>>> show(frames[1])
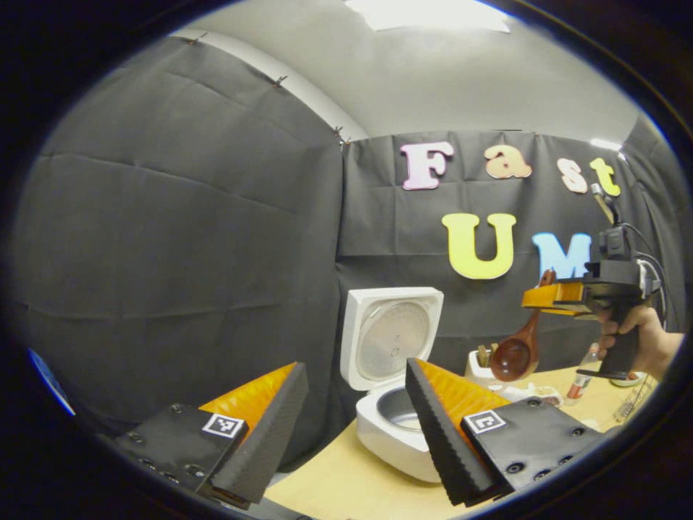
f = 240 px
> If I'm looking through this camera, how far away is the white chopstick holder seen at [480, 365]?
20.6 in
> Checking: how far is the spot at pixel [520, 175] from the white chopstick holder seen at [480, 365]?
41.3 in
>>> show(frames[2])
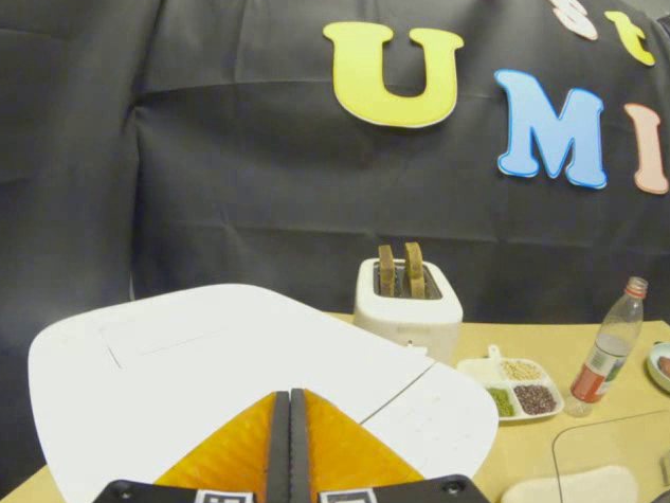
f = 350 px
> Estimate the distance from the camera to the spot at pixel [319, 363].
8.7 in
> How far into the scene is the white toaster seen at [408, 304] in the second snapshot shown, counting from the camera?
13.6 in
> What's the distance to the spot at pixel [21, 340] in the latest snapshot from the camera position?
19.2 in
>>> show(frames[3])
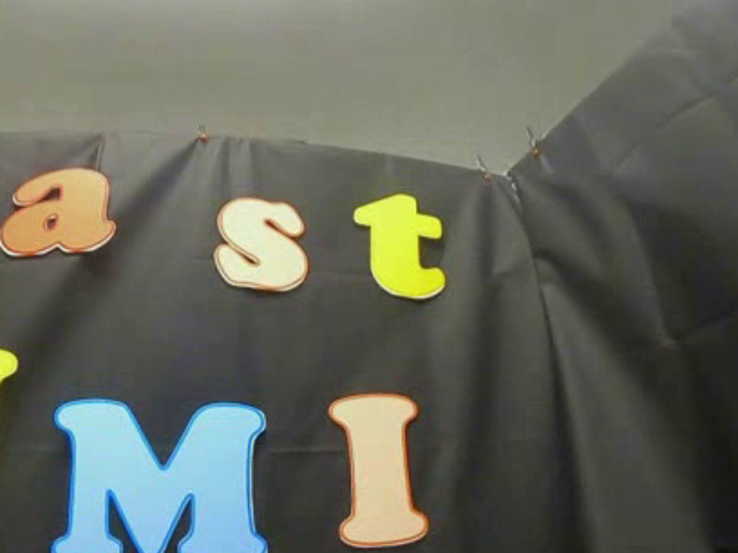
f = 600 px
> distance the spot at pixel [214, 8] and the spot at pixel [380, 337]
78.9 in
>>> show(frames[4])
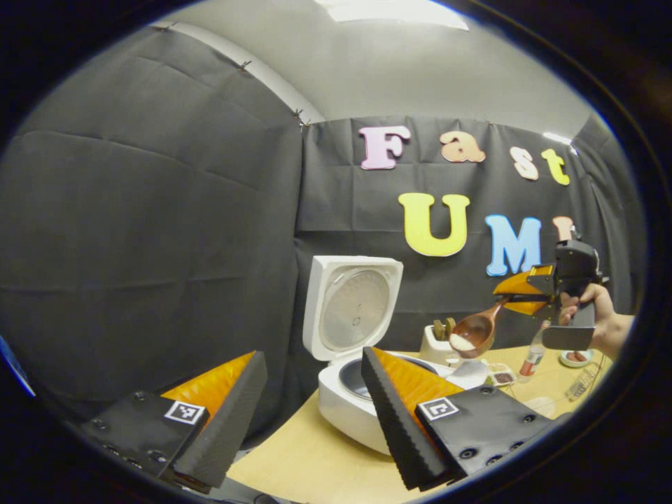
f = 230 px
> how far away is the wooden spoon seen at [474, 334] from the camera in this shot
11.0 in
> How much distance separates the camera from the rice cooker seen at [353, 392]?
13.3 in
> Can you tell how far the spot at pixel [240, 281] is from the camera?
31.6 in
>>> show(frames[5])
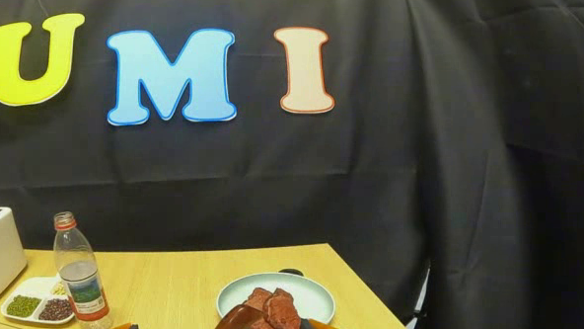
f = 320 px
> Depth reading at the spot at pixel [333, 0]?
38.7 in
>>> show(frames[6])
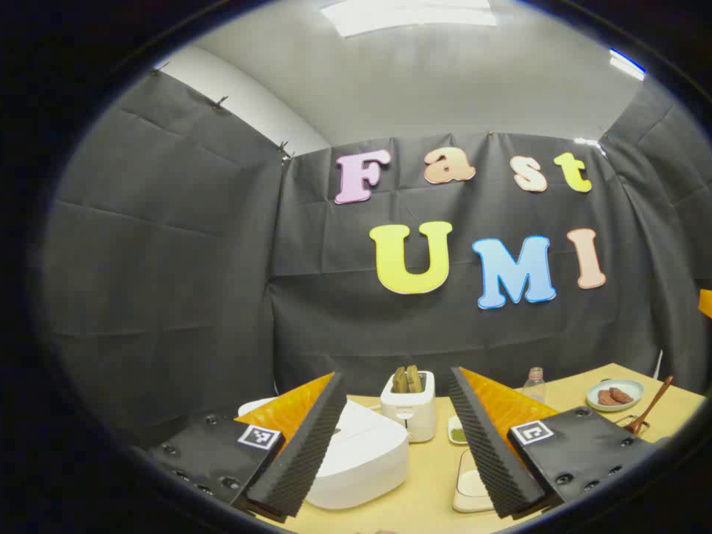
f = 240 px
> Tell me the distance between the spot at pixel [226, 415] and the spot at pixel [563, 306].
60.4 in
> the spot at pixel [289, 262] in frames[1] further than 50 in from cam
no
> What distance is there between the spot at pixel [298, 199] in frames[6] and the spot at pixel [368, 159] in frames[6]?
17.8 in
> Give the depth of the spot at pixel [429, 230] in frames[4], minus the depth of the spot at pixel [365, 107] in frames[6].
-47.6 in
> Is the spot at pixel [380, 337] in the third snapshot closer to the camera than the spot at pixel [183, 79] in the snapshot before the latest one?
no
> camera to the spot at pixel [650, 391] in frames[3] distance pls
35.2 in
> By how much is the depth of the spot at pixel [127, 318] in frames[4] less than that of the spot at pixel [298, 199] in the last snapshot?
34.1 in
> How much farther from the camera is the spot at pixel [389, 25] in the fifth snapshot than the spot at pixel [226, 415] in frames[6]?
10.6 in
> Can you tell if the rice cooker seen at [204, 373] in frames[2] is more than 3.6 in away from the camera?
yes
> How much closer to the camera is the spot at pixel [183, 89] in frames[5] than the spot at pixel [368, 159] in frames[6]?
12.3 in
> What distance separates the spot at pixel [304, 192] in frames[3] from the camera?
54.2 in
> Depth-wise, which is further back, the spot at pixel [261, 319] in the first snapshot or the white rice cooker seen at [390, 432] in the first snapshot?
the spot at pixel [261, 319] in the first snapshot
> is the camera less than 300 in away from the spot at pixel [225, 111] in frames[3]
yes
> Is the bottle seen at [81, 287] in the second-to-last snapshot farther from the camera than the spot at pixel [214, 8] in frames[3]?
no
